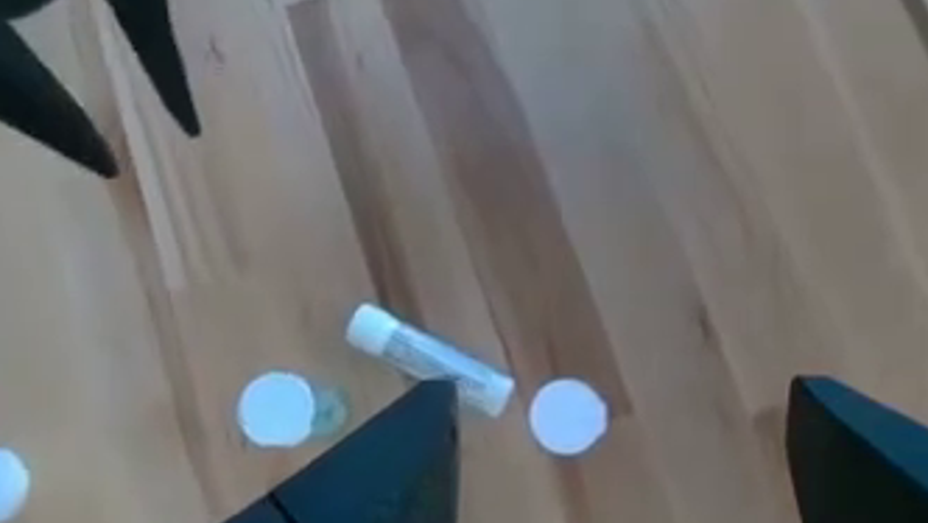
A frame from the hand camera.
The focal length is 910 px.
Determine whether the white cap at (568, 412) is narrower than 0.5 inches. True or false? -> False
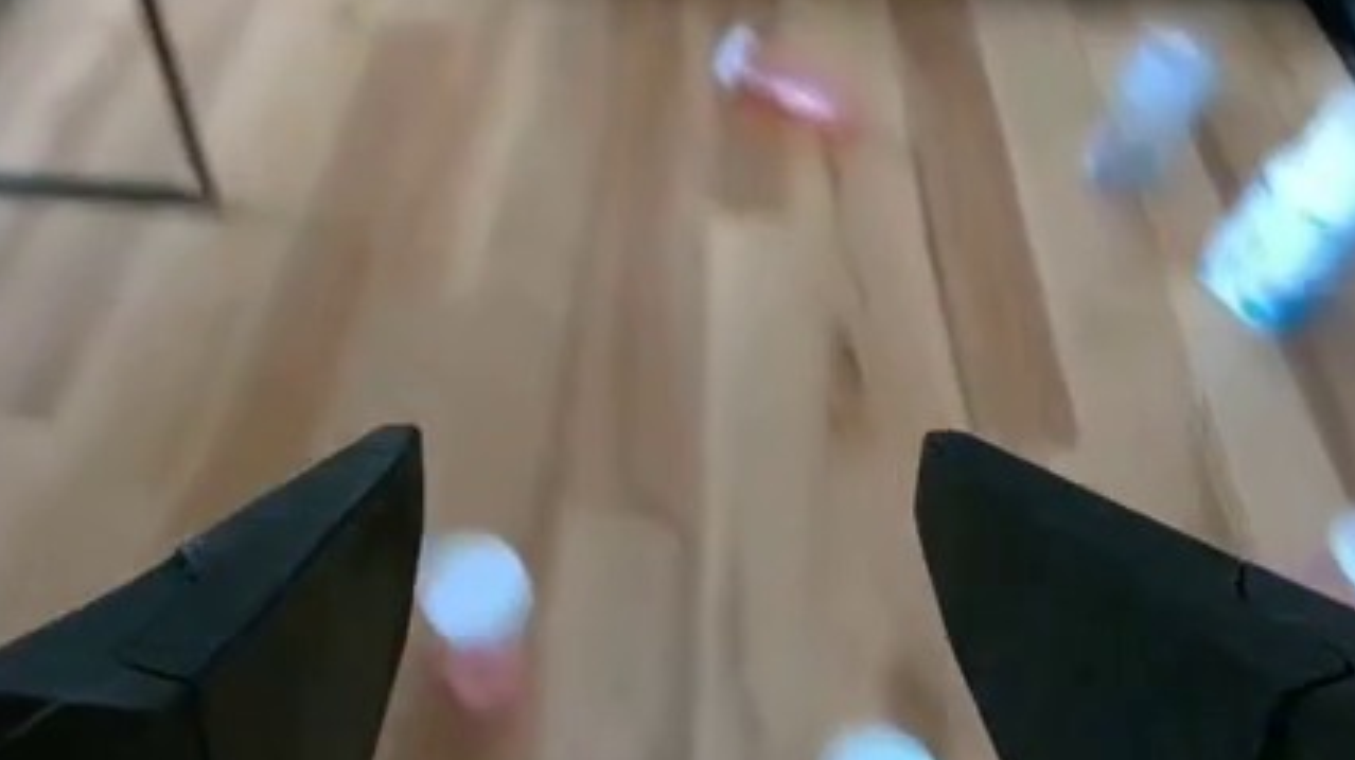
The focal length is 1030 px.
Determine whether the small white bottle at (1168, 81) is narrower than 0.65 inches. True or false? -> False
